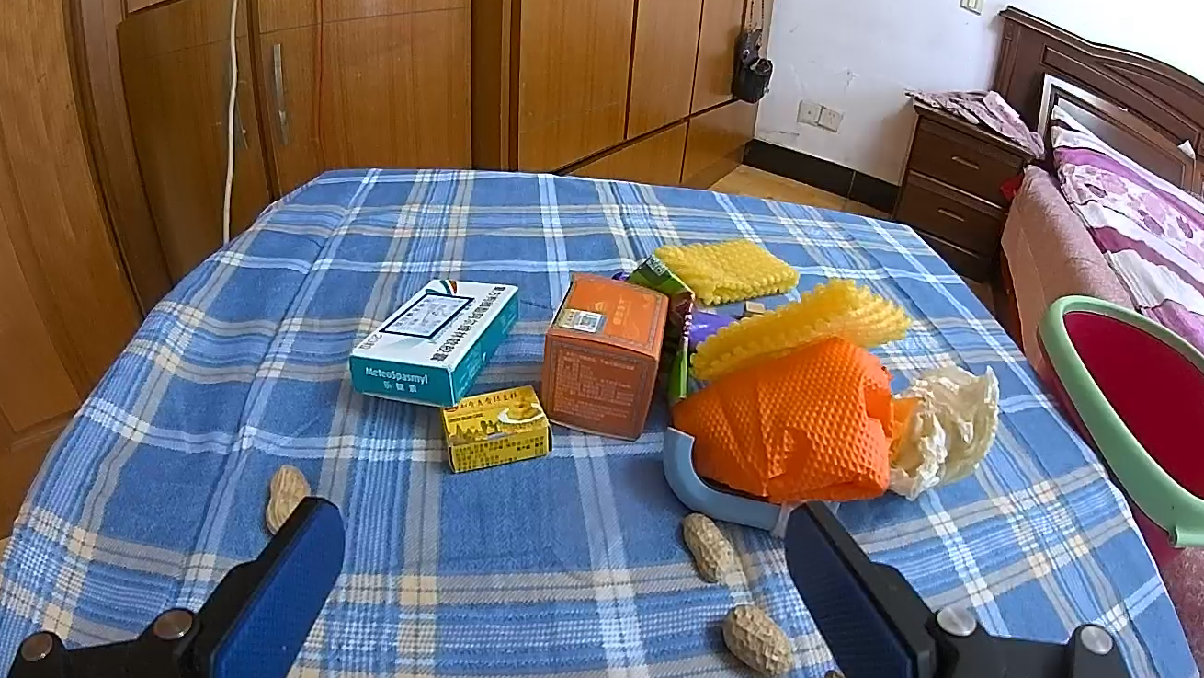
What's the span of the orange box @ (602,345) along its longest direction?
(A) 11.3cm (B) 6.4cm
B
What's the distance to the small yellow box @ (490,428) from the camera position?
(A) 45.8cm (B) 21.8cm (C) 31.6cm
B
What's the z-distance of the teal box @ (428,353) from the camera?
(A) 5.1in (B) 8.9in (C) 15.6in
B
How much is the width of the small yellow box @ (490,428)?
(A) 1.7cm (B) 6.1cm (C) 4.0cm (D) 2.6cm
C
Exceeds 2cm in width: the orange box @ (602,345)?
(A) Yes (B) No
A
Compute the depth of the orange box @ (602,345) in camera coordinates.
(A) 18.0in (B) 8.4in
B
